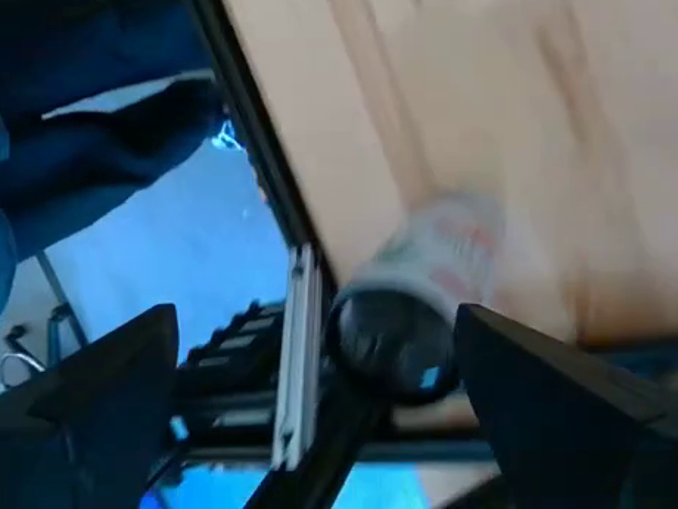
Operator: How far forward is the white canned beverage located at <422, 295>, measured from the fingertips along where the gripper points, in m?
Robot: 0.055 m more.
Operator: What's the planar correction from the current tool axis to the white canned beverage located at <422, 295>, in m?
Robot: It's 0.039 m to the right and 0.021 m down.
